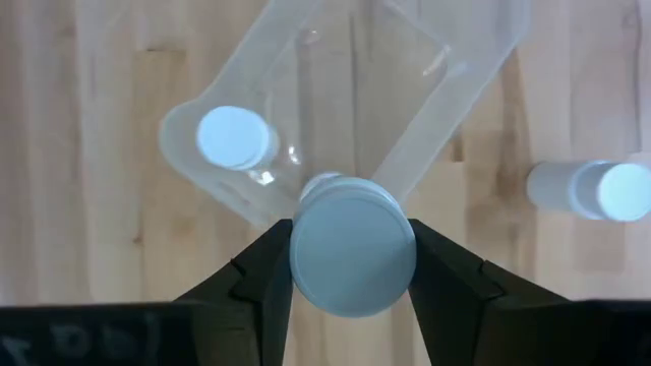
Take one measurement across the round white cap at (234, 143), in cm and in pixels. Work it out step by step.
Real size ≈ 3.6 cm
Edges: (230, 169), (242, 108)
Size in the image = √((242 - 230)² + (169 - 108)²) = 62 px
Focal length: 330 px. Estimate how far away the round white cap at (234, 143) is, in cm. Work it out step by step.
Depth = focal length · real size / size in the image = 330 · 3.6 / 62 = 19.2 cm
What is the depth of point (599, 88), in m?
0.265
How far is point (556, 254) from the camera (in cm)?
27.0
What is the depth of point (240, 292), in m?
0.061
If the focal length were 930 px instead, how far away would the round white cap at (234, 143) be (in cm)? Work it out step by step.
Depth = focal length · real size / size in the image = 930 · 3.6 / 62 = 54.0 cm
